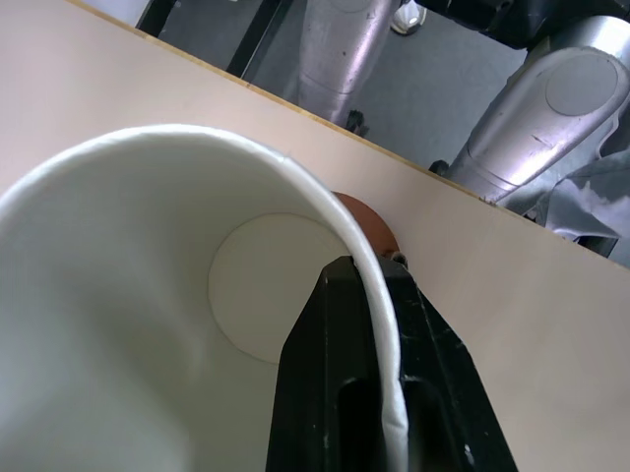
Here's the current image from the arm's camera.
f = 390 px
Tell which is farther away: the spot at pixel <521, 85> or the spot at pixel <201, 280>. The spot at pixel <521, 85>
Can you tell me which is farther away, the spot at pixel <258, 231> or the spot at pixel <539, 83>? The spot at pixel <539, 83>
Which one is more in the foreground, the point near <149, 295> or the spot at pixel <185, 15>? The point near <149, 295>
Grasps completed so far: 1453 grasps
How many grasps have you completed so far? I have completed 1453 grasps so far.
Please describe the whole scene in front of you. My black gripper fingers are on either side of the rim of a white paper-like cup, and I can see down into its empty inside. The cup is above a pale tabletop, with a reddish-brown round object partly hidden behind its rim. Beyond the table's edge there are silver and black robot parts and a grey floor.
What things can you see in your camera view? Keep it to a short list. White cup, black gripper fingers, reddish-brown round object, pale tabletop, silver robot parts, grey floor.
